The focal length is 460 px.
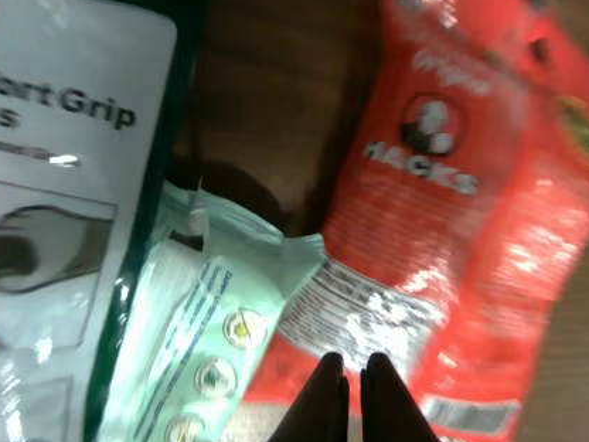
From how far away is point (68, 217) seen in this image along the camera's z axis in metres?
0.12

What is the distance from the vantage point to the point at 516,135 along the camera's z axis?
0.13 metres

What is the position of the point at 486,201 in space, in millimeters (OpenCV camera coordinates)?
(56, -6, 128)

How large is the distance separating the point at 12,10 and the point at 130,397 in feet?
0.34

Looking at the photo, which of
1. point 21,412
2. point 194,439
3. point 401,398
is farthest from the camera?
point 194,439

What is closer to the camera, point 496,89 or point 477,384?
point 496,89

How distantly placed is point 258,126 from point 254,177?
0.02 meters

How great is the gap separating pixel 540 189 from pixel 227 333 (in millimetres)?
102

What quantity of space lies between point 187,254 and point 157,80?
4.6 centimetres

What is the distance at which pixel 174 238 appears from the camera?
0.430ft

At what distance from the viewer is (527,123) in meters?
0.13

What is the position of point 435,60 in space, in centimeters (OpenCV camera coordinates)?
(4.0, -4.5, 12.5)

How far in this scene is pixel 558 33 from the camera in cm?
14.5

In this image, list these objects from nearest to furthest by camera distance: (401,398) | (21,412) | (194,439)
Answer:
(401,398) < (21,412) < (194,439)

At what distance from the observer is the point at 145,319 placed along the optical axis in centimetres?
13.1

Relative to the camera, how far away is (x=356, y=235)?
136mm

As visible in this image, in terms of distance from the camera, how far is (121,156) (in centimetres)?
11.8

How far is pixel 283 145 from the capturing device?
0.515 ft

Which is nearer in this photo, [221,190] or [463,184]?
[463,184]

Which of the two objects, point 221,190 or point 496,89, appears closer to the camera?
point 496,89

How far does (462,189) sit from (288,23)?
0.08 m

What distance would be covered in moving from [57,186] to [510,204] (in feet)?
0.40

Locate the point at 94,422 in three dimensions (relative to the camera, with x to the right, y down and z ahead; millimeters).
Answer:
(-54, 55, 132)
